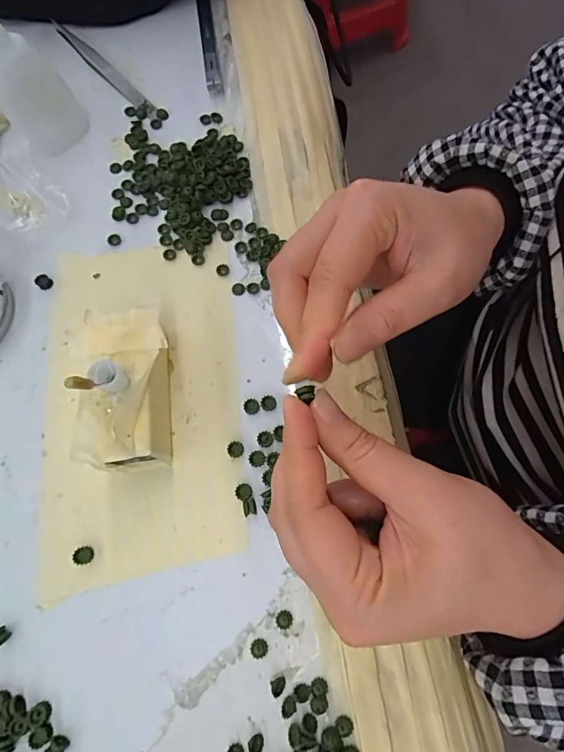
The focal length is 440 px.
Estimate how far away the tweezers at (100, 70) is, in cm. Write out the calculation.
Edges: (54, 22), (155, 117)
Physical size across the line of sight ~ 10.5 cm
Size in pixels = sqrt((155 - 54)**2 + (117 - 22)**2) = 139 px
Distance = focal length * physical size / size in pixels = 440 * 10.5 / 139 = 33.2 cm
